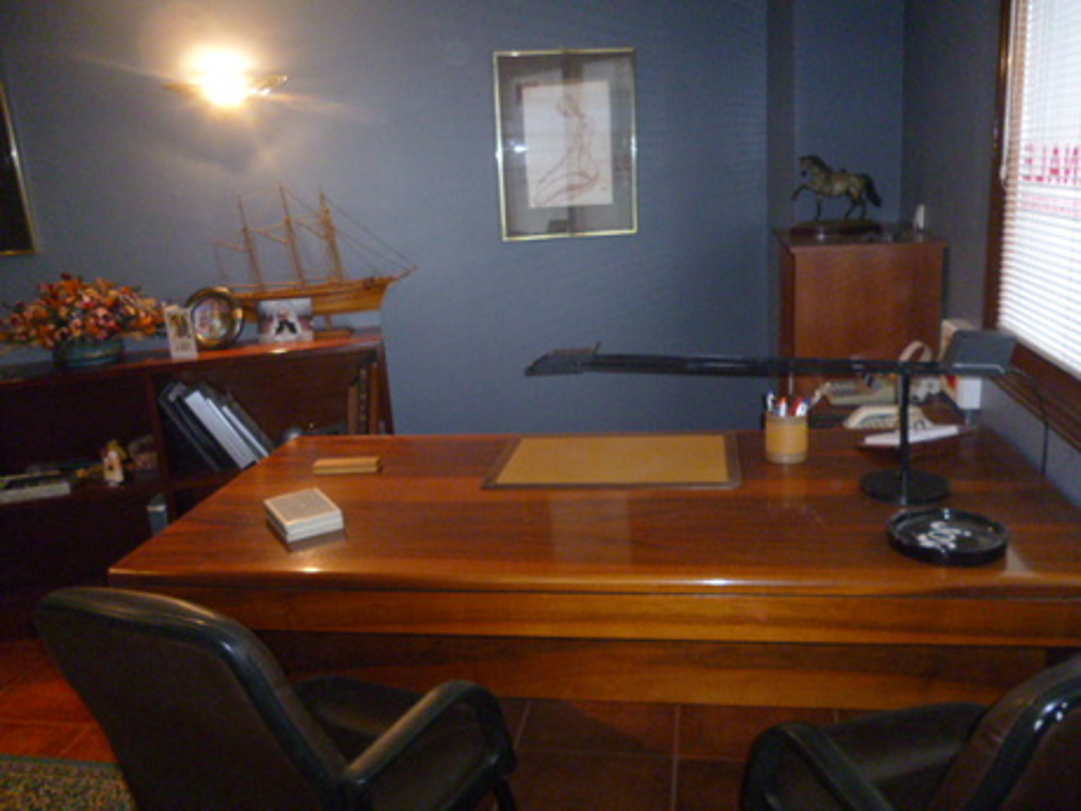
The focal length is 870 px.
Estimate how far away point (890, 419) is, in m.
2.360
